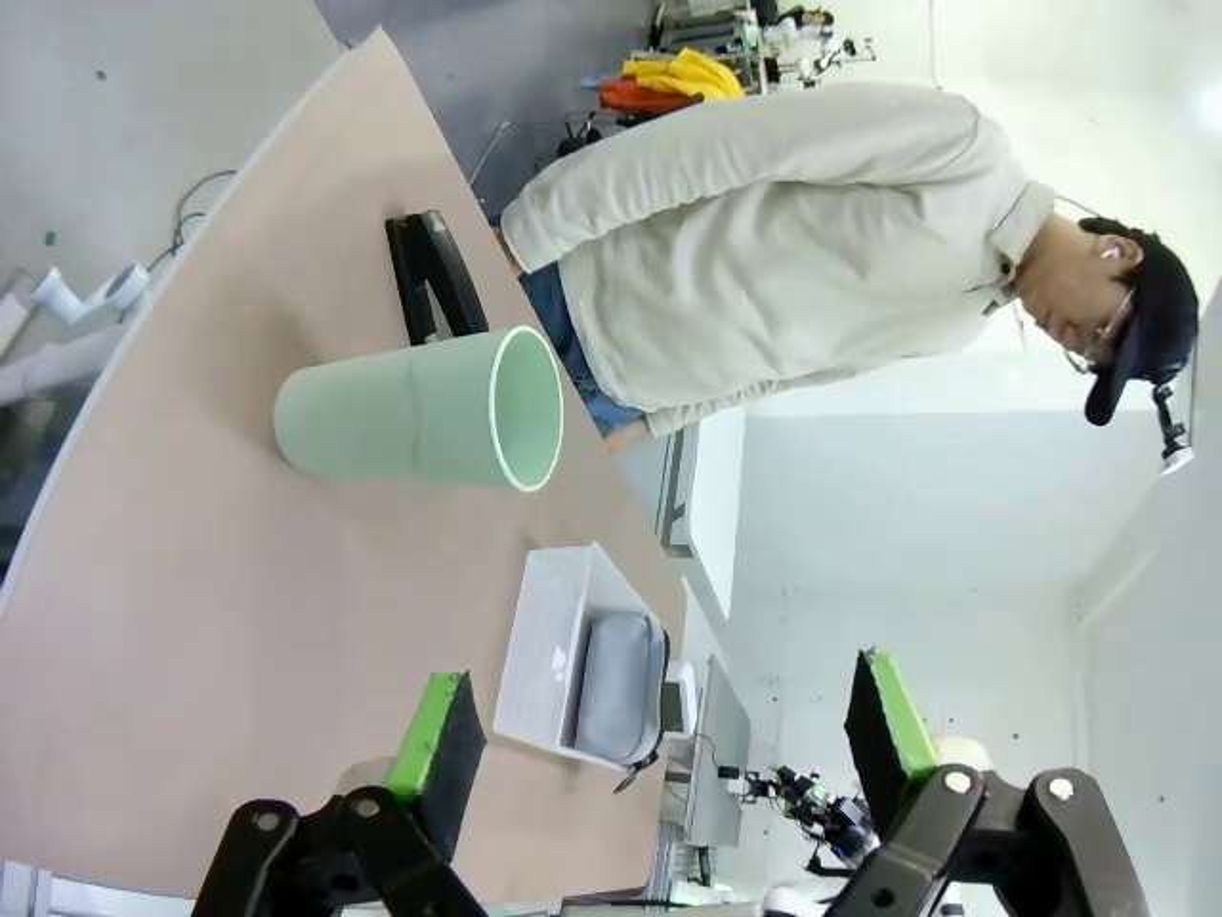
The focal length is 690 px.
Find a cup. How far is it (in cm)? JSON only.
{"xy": [421, 409], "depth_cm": 33.3}
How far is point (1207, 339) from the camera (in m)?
2.21
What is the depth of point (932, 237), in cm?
72.1
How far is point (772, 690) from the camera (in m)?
3.96
